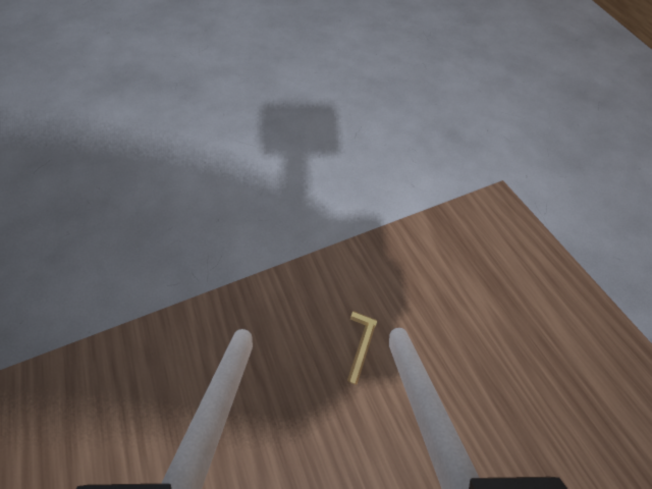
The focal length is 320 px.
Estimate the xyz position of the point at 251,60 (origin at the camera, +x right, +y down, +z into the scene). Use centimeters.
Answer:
(-6.7, -16.6, 28.5)

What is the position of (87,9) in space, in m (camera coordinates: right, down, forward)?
(-0.235, -0.231, 0.311)

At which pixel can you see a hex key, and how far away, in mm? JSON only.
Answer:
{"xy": [362, 345], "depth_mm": 163}

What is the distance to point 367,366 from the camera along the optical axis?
6.40 inches

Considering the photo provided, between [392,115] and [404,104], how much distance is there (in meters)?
0.019

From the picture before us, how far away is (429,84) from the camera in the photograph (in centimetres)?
28.2

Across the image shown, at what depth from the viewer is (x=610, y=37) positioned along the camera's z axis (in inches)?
13.42

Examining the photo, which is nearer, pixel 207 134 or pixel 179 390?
pixel 179 390

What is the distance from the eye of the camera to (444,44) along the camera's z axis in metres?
0.316

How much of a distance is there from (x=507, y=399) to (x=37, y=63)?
420 mm

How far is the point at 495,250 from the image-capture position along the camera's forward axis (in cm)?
20.1

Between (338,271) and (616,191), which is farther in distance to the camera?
(616,191)

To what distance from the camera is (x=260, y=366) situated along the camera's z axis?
16.0 centimetres

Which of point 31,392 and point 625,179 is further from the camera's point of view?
point 625,179

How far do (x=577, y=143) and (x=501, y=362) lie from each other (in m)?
0.201

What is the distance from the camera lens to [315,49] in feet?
0.981

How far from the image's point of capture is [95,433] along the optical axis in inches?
5.59

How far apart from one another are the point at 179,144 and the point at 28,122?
0.374ft
